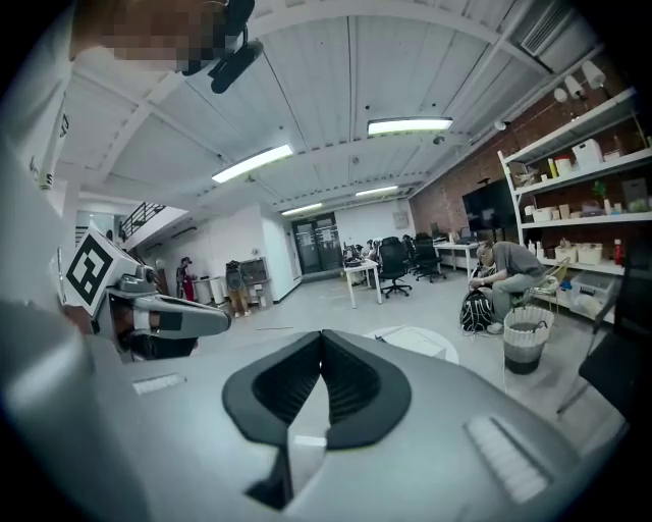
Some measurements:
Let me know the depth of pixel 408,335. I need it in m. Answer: 0.585 m
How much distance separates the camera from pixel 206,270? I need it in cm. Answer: 410.6 cm
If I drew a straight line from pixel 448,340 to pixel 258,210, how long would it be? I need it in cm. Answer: 453.7 cm
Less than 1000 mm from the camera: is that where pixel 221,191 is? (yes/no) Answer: no
